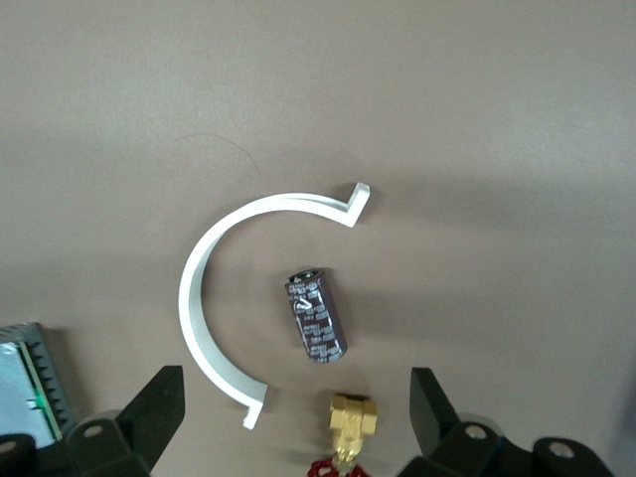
Which side should the gripper move toward to increase its distance from the white C-shaped clip?
Right
Measured from the camera's view, what's the offset of the capacitor located at [315, 315] from the white C-shaped clip located at [192, 309] in left/right, up/down and forward/back? (Unit: millimeters)
Right by 89mm / down by 1mm / back by 14mm
